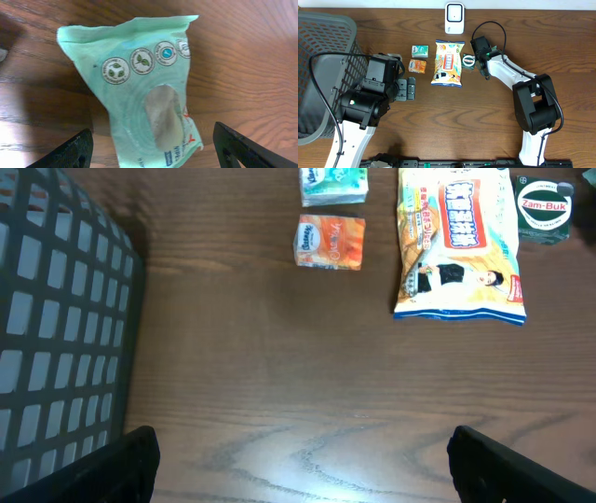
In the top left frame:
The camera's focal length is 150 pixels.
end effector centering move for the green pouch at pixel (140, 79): 4 millimetres to the left; 40 millimetres up
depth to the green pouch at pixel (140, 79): 80 millimetres
